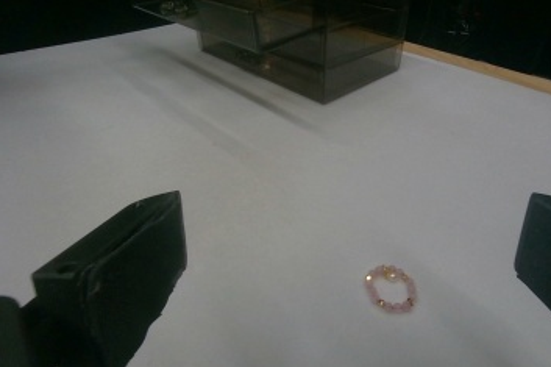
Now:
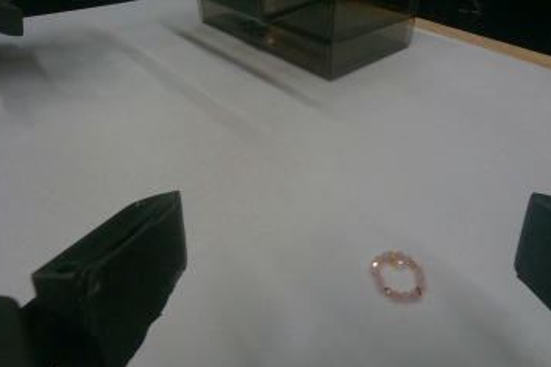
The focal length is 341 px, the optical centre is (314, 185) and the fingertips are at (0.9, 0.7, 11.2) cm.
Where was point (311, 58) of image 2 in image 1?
[305, 83]
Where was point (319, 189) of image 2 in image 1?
[315, 207]
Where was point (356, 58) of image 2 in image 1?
[348, 82]
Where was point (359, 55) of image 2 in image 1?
[351, 79]
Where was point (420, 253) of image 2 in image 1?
[411, 266]
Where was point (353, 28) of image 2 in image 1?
[345, 55]
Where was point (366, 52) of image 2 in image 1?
[357, 76]
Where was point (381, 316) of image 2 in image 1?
[375, 326]
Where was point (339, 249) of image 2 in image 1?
[334, 263]
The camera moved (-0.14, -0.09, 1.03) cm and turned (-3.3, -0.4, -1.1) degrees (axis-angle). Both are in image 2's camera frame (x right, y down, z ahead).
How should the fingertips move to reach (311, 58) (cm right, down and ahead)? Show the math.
In image 1: (305, 83)
Lens distortion: small
With the camera's turn undone = (305, 83) rotated by (3.3, 0.4, 1.1) degrees = (309, 61)
Disparity in y = 61 - 58 = 3 px, too small to triangulate
Depth: about 32.1 cm
Right of the camera = (x - centre x) * depth / focal length = (311 - 314) * 32.1 / 341 = -0.3 cm
Down from the camera = (y - centre y) * depth / focal length = (58 - 185) * 32.1 / 341 = -12.0 cm
Offset = (right, down, depth) - fingertips = (-0.3, -12.0, 32.1) - (0.9, 0.7, 11.2) = (-1.2, -12.7, 20.9) cm
Between the fingers? no
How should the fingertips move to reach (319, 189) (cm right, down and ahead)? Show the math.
In image 1: (315, 207)
Lens distortion: small
With the camera's turn undone = (315, 207) rotated by (3.3, 0.4, 1.1) degrees = (317, 187)
Disparity in x = 317 - 319 = -2 px, too small to triangulate
Depth: about 21.2 cm
Right of the camera = (x - centre x) * depth / focal length = (319 - 314) * 21.2 / 341 = 0.3 cm
Down from the camera = (y - centre y) * depth / focal length = (189 - 185) * 21.2 / 341 = 0.2 cm
Offset = (right, down, depth) - fingertips = (0.3, 0.2, 21.2) - (0.9, 0.7, 11.2) = (-0.6, -0.5, 10.0) cm
Between the fingers? no
